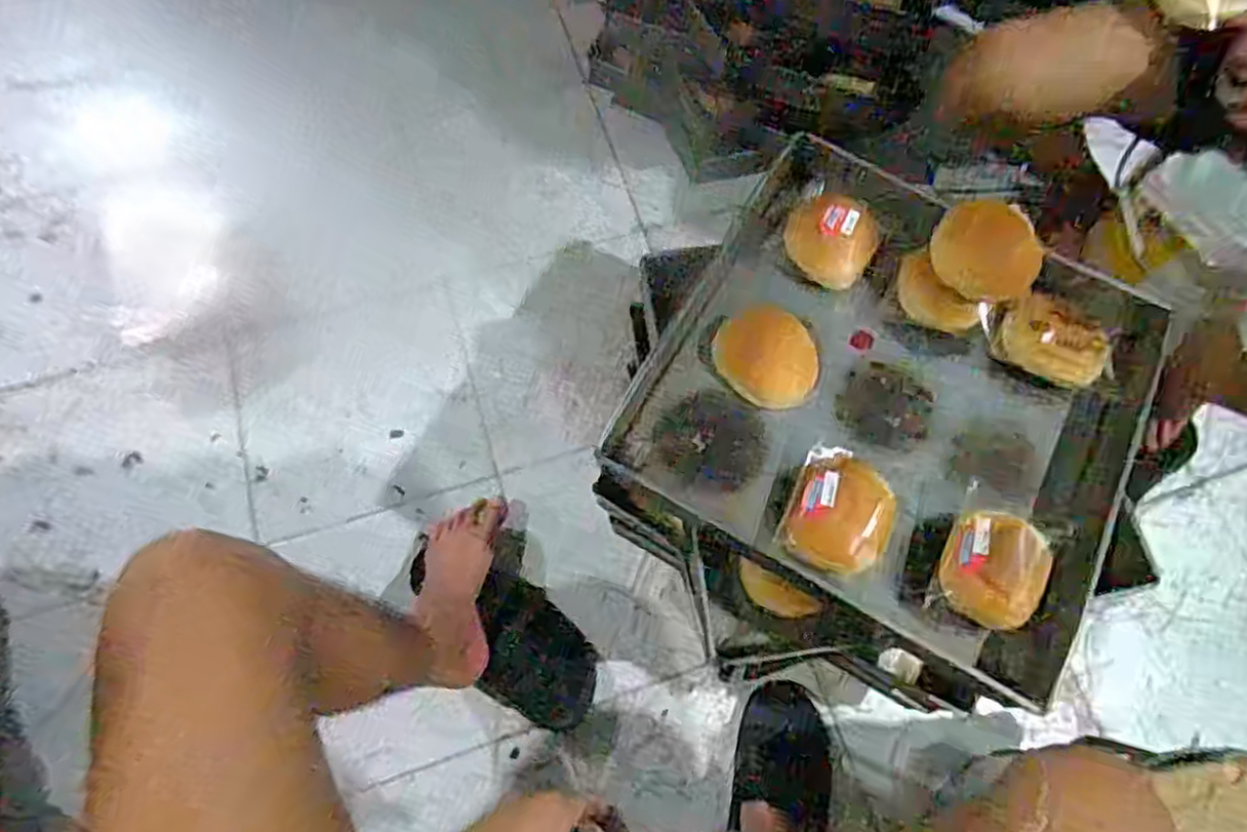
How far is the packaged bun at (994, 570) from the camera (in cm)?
64.4
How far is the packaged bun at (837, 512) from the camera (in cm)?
66.6
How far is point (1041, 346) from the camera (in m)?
0.735
